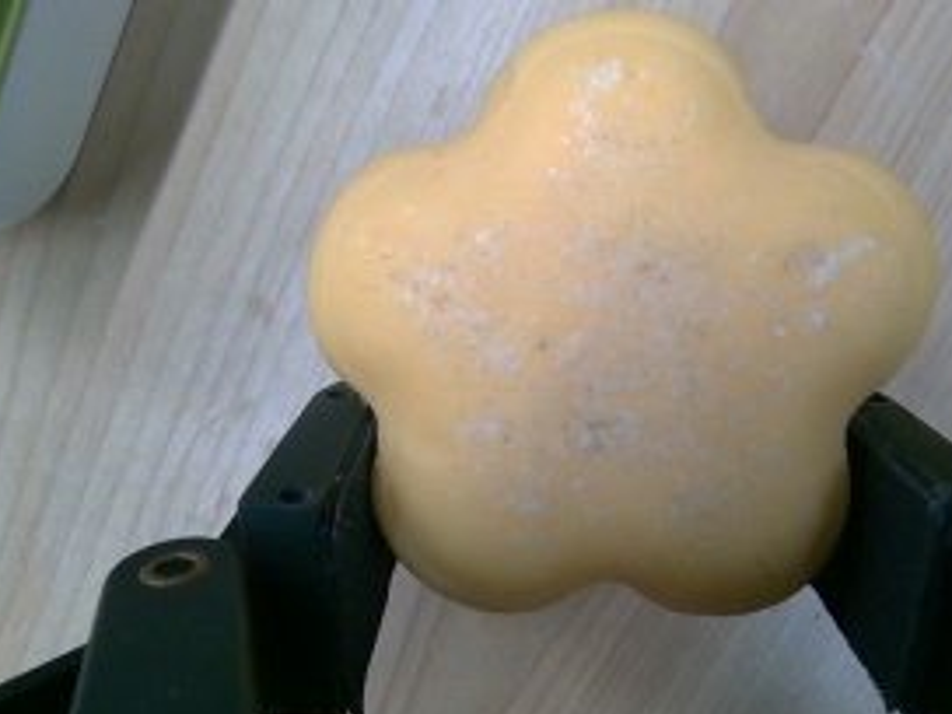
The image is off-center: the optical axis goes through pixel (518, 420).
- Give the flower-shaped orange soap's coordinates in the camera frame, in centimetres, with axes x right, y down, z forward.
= (0.9, -1.1, 6.1)
